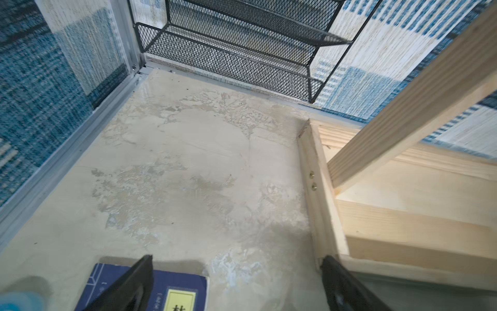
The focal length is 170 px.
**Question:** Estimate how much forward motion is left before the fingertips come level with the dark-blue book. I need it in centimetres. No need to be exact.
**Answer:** about 4 centimeters

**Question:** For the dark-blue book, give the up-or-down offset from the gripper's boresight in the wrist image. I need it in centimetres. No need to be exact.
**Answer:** down: 12 centimeters

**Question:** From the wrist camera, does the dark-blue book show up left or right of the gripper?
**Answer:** left

